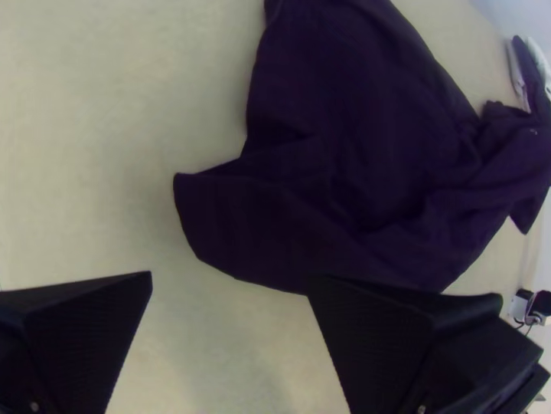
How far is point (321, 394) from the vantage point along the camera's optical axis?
238 millimetres

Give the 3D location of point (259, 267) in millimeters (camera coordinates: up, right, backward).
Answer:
(-42, -10, -180)

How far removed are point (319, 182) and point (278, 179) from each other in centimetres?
3.1

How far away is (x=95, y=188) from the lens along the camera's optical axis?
151mm

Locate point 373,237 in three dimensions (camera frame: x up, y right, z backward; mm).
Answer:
(-24, 81, -205)

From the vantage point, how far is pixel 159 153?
164 mm

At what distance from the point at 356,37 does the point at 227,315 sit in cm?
25.4

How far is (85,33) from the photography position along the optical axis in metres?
0.13

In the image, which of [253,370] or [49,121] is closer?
[49,121]

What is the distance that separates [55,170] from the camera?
5.46 inches

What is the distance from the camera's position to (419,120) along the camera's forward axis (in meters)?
0.22

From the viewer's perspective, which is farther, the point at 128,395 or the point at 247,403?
the point at 247,403

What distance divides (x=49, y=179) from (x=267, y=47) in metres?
0.19

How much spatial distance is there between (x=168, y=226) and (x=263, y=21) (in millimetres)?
180

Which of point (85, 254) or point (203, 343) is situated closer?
point (85, 254)

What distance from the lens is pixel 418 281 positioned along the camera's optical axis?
22.6cm

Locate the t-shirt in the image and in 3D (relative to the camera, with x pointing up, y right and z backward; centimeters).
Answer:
[353,169], at (2.9, 6.1, -19.9)

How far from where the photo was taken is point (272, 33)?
0.579ft
